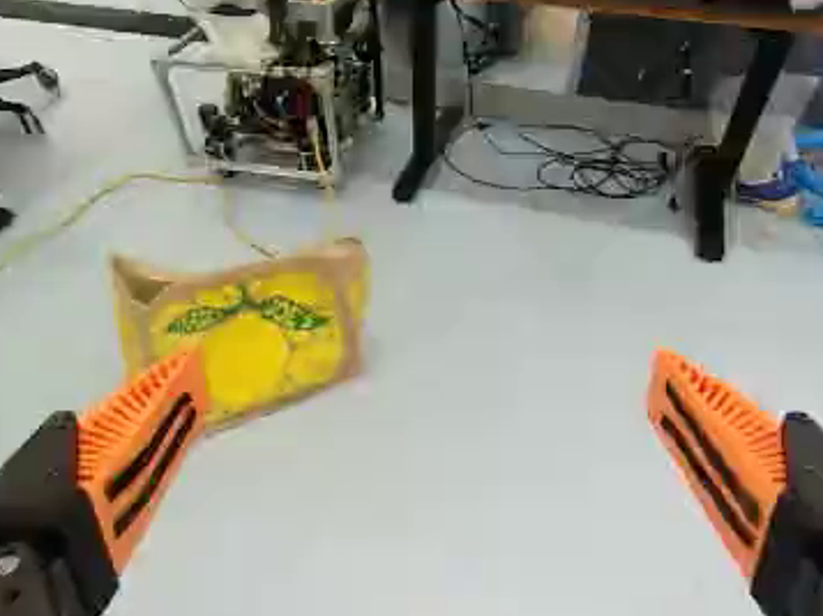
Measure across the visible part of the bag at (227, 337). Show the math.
True size: about 42.5 cm
Edge pixels: (120, 345), (359, 328)
Size in the image = sqrt((359 - 120)^2 + (345 - 328)^2) = 240 px
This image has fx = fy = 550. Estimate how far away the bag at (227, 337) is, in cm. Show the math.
Distance = focal length * true size / size in the image = 550 * 42.5 / 240 = 97.4 cm
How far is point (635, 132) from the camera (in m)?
1.90
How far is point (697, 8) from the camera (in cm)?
111.4
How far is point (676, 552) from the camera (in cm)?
92.6
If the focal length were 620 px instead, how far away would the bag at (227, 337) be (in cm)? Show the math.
Distance = focal length * true size / size in the image = 620 * 42.5 / 240 = 109.8 cm
